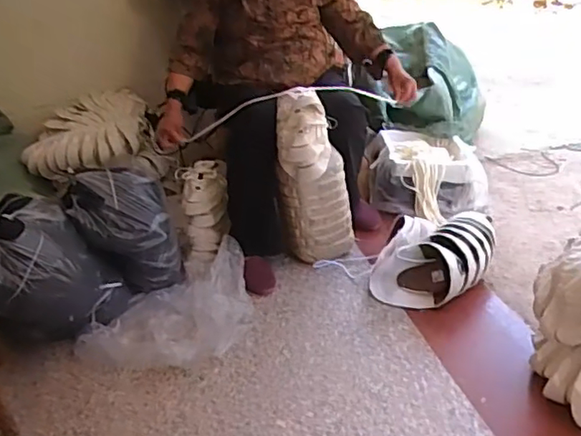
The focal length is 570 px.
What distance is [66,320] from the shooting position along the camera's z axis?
129.0 cm

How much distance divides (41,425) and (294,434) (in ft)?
1.664

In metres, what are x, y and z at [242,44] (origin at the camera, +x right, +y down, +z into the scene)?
(-0.140, -0.504, 1.659)

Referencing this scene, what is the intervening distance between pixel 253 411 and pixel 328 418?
0.485ft

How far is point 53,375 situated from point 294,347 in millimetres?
547

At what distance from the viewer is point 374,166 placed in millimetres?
1816

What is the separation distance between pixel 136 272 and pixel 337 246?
537 mm

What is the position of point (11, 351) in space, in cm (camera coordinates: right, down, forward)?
(-63.1, 30.1, 126.5)

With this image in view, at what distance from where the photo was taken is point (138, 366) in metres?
1.280

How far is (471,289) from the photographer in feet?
4.489

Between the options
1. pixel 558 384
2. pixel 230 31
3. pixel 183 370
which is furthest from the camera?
pixel 230 31

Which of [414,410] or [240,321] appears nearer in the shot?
[414,410]

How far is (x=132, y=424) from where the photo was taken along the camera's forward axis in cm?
111.7

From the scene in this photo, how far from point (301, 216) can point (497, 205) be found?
2.236 ft

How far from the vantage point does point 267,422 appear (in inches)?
43.37

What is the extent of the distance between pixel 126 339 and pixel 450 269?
765mm

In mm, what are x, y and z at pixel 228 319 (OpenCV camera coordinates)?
(-139, 226, 1268)

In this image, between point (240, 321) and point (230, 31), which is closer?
point (240, 321)

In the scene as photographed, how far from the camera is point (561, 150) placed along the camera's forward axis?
226.1 cm

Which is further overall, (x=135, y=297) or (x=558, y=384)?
(x=135, y=297)

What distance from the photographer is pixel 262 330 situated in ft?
4.439

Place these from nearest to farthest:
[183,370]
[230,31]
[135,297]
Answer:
1. [183,370]
2. [135,297]
3. [230,31]

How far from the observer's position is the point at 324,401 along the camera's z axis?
3.720 feet
